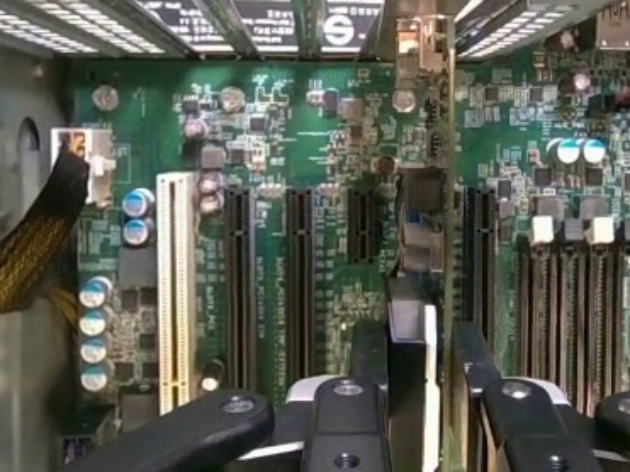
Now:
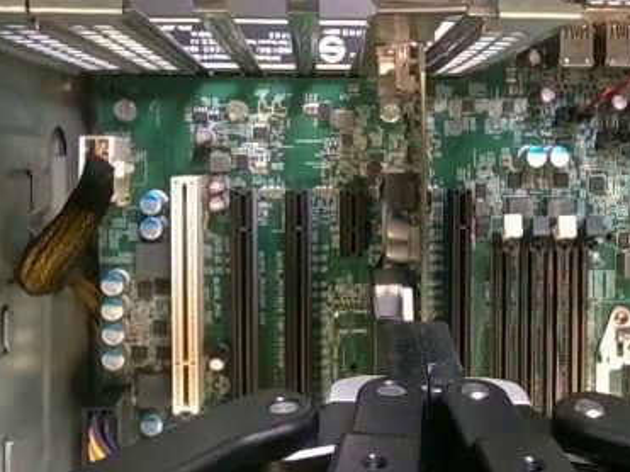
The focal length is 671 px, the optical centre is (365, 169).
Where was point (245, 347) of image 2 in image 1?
[241, 363]
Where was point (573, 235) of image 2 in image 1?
[609, 239]
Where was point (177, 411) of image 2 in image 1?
hidden
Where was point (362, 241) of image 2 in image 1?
[373, 246]
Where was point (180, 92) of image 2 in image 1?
[168, 78]
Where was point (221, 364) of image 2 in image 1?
[215, 382]
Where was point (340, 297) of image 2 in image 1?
[348, 308]
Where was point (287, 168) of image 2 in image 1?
[288, 164]
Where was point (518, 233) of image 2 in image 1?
[548, 237]
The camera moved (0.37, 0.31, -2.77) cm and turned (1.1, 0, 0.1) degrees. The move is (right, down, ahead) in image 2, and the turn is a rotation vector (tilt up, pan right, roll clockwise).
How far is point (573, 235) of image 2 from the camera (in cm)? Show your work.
Match in image 1: (609, 239)
Lens distortion: small
Without the rotation = (609, 239) rotated by (-1.1, 0, -0.1) degrees = (610, 252)
Parallax in x = 610 − 573 = 37 px
Pixels from centre = 610 − 365 = 245 px
Depth = (focal length × move right − pixels from centre × move ahead) ÷ parallax = (671 × 0.37 − 245 × (-2.77)) ÷ 37 = (248.27 − (-678.65)) ÷ 37 = 926.92 ÷ 37 = 25.1 cm
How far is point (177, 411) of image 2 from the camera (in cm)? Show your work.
Match in image 1: hidden, so can't triangulate
Depth ≈ 24.1 cm
